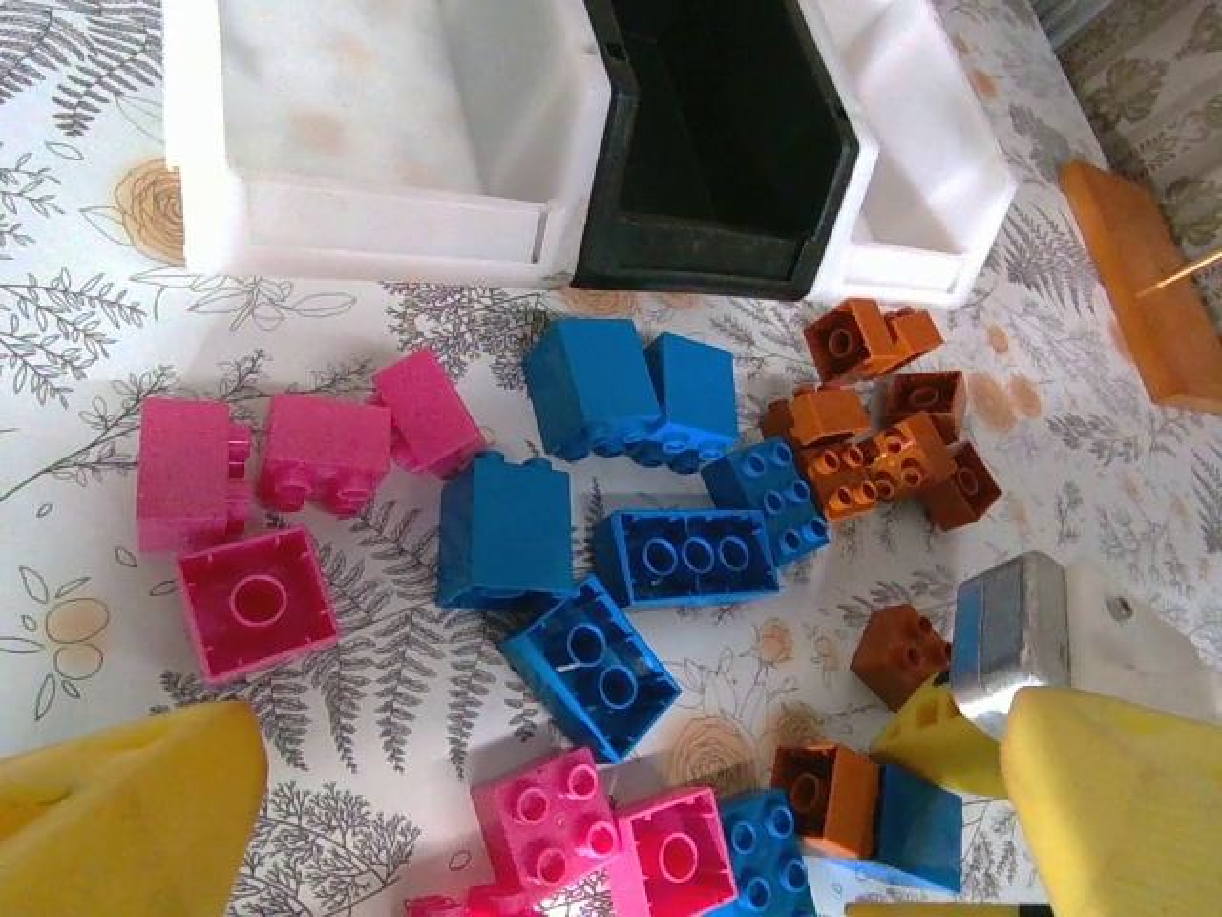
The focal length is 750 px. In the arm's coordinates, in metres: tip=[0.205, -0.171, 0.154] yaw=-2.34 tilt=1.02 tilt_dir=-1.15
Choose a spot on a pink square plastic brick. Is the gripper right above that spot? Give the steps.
Pink square plastic brick: at (260, 612)
Spot straight below the gripper: (370, 783)
Error right in the picture ≈ -0.038 m
Error up in the picture ≈ 0.038 m
Picture right, in the arm's axes = (cos(yaw), sin(yaw)) = (cos(-2.34), sin(-2.34)) = (-0.696, -0.718)
Picture up, in the arm's axes = (-sin(yaw), cos(yaw)) = (0.718, -0.696)
Move = error right × picture right + error up × picture up = -0.038 × (-0.696, -0.718) + 0.038 × (0.718, -0.696) = (0.054, 0.001) m
Goal = tip + move = (0.205, -0.171) + (0.054, 0.001) = (0.259, -0.170) m
Distance to move = √(0.054² + 0.001²) = 0.054 m
Lined up (within 0.02 m)? 0.054 ≥ 0.02, so no
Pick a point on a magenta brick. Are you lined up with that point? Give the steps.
Magenta brick: at (545, 816)
Spot straight below the gripper: (370, 783)
Error right in the picture ≈ 0.042 m
Error up in the picture ≈ -0.008 m
Picture right, in the arm's axes = (cos(yaw), sin(yaw)) = (cos(-2.34), sin(-2.34)) = (-0.696, -0.718)
Picture up, in the arm's axes = (-sin(yaw), cos(yaw)) = (0.718, -0.696)
Move = error right × picture right + error up × picture up = 0.042 × (-0.696, -0.718) + (-0.008) × (0.718, -0.696) = (-0.035, -0.025) m
Goal = tip + move = (0.205, -0.171) + (-0.035, -0.025) = (0.170, -0.196) m
Distance to move = √((-0.035)² + (-0.025)²) = 0.043 m
Lined up (within 0.02 m)? 0.043 ≥ 0.02, so no
